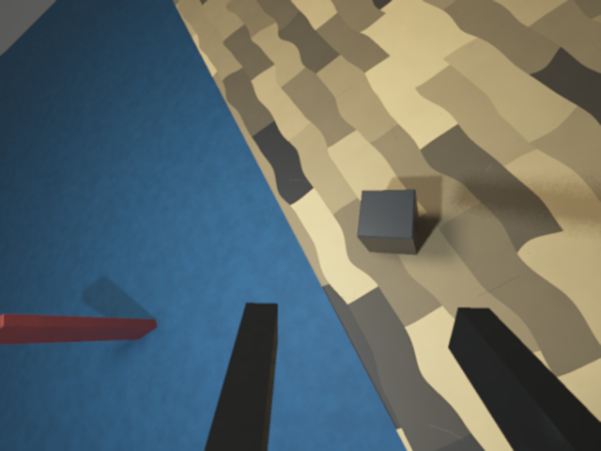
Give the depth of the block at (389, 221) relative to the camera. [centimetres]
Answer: 29 cm.
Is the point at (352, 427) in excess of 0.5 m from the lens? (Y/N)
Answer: Y.
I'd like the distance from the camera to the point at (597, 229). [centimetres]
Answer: 28 cm.
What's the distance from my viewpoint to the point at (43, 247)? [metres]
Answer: 1.81 m.
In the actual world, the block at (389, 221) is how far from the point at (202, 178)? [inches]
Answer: 52 in.
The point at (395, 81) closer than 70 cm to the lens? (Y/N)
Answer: Y.
